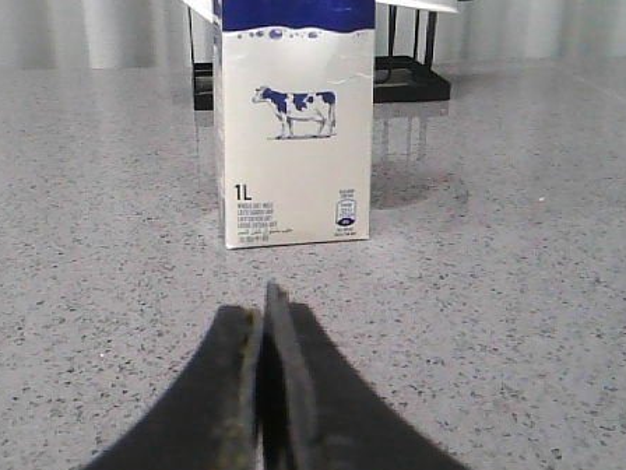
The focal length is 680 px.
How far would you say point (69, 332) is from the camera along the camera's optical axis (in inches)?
11.06

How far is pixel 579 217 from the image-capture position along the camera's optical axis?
0.39m

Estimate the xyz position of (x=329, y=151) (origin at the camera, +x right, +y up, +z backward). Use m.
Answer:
(0.008, 0.040, -0.333)

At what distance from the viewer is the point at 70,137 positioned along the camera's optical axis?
0.52 m

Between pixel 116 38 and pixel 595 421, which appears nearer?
pixel 595 421

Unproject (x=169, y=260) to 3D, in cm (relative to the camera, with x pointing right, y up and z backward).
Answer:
(-7.1, -1.3, -33.9)

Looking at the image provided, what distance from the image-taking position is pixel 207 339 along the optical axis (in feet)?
0.34

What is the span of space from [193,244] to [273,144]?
7.1 centimetres

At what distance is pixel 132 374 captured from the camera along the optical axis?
25.8 centimetres

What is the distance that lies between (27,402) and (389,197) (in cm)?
24.1

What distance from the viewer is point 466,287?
0.32 m

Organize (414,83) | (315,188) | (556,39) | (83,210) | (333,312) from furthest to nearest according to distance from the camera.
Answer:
1. (556,39)
2. (414,83)
3. (83,210)
4. (315,188)
5. (333,312)

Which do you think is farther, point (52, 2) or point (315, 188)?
point (52, 2)

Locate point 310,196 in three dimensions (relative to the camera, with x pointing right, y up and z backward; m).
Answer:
(-0.001, 0.019, -0.343)

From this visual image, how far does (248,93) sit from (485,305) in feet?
0.46

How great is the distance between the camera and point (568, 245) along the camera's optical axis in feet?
1.19

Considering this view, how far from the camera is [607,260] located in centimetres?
34.8

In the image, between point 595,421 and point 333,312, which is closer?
point 595,421

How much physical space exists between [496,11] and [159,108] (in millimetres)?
414

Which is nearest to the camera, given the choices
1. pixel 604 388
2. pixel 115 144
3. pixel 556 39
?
pixel 604 388

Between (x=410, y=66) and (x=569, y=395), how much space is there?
0.49m

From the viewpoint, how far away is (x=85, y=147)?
49.6cm

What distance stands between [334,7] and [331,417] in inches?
9.86
